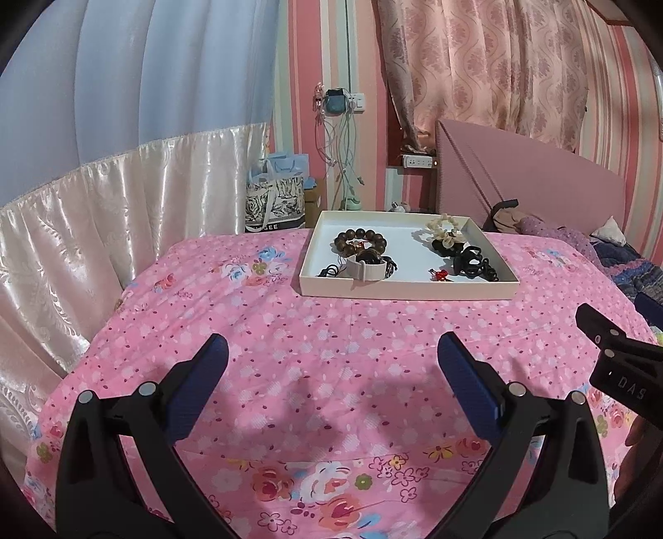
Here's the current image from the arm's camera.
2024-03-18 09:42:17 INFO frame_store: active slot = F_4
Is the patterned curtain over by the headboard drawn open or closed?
It is drawn closed.
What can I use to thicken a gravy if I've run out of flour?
Cornstarch mixed with cold water
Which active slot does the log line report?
F_4
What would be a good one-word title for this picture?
Bedroom
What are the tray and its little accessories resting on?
They are on a bed covered with a pink floral sheet.
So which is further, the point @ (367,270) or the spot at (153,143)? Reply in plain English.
The more distant is the spot at (153,143).
